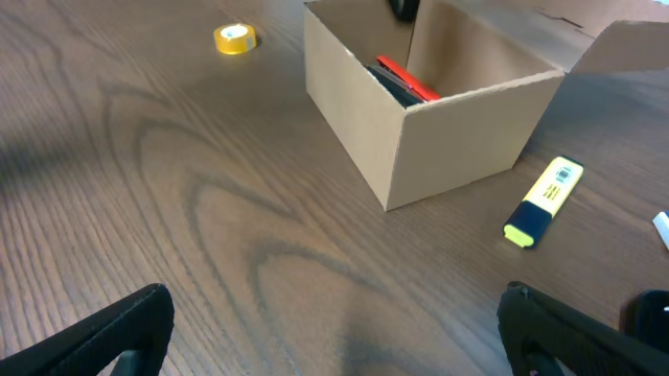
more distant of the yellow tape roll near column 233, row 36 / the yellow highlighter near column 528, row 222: the yellow tape roll
